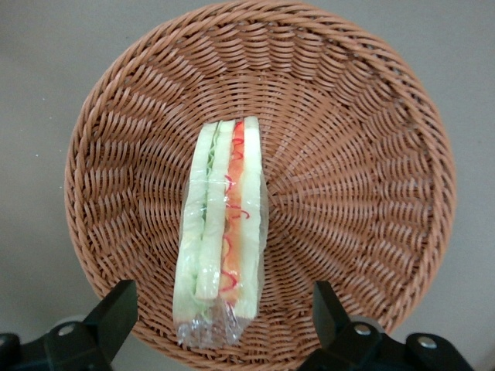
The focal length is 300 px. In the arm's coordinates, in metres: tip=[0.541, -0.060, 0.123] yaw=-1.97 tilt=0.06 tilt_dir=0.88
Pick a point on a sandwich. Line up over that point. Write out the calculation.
Sandwich: pixel (220, 233)
Where the gripper would land: (227, 284)
Offset right in the picture ≈ -0.006 m
Offset up in the picture ≈ 0.024 m
Picture right, in the arm's axes = (cos(yaw), sin(yaw)) = (cos(-1.97), sin(-1.97)) = (-0.389, -0.921)
Picture up, in the arm's axes = (-sin(yaw), cos(yaw)) = (0.921, -0.389)
Move = offset right × picture right + offset up × picture up = -0.006 × (-0.389, -0.921) + 0.024 × (0.921, -0.389) = (0.024, -0.004) m
Target = tip + move = (0.541, -0.060) + (0.024, -0.004) = (0.565, -0.064) m
Distance to move = √(0.024² + (-0.004)²) = 0.024 m
Lined up already (within 0.02 m)? 0.024 ≥ 0.02, so no
